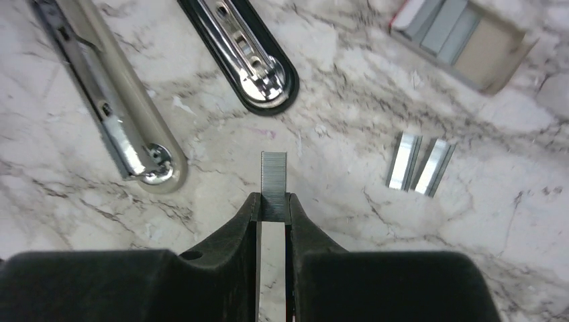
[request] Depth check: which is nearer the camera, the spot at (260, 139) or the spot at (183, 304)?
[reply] The spot at (183, 304).
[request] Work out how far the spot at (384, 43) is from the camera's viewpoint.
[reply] Approximately 0.187 m.
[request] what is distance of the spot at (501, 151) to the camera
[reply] Approximately 0.183 m.
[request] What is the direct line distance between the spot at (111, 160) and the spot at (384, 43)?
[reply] Approximately 0.206 m.
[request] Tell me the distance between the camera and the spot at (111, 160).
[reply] Approximately 0.208 m.
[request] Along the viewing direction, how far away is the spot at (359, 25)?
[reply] Approximately 0.188 m.
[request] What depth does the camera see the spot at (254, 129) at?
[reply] Approximately 0.197 m.
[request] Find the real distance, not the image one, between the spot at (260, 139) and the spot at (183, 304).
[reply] Approximately 0.158 m.
